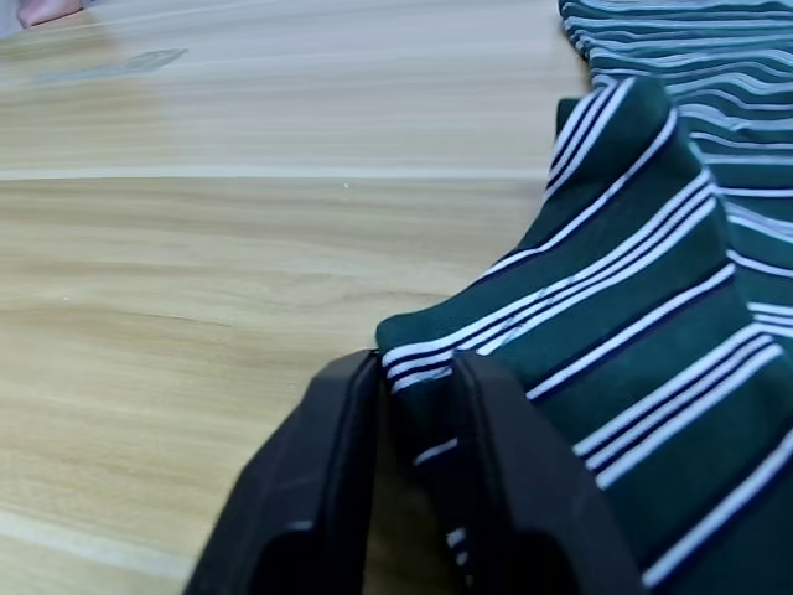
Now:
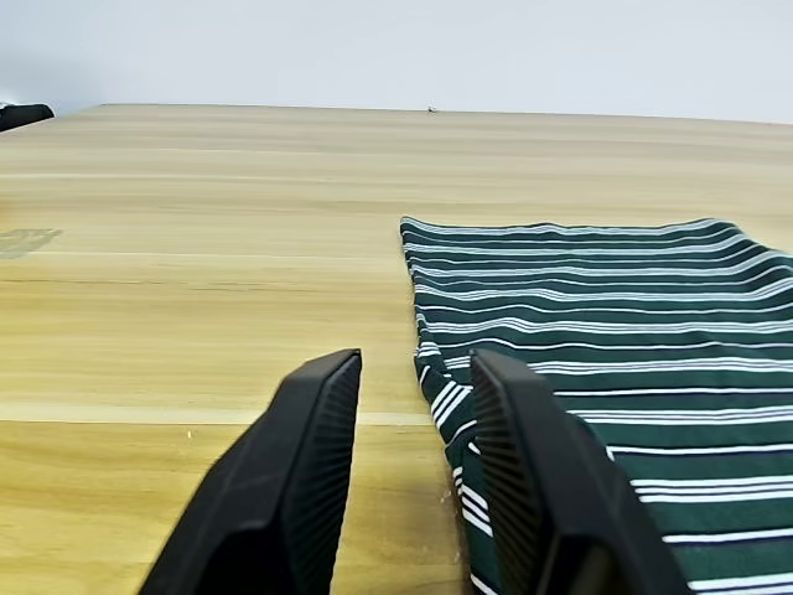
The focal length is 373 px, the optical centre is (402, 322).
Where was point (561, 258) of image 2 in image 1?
[789, 28]
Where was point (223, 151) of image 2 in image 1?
out of view
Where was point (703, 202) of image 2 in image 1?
out of view
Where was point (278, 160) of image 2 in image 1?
out of view
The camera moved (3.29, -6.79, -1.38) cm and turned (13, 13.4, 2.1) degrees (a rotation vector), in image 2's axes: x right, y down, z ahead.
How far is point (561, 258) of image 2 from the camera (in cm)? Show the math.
Same point in image 1: (789, 28)
Lens distortion: too large to triangulate
Depth by eye ~ 28.9 cm
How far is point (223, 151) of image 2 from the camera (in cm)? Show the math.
Same point in image 1: out of view, so can't triangulate
Depth by eye ~ 47.0 cm
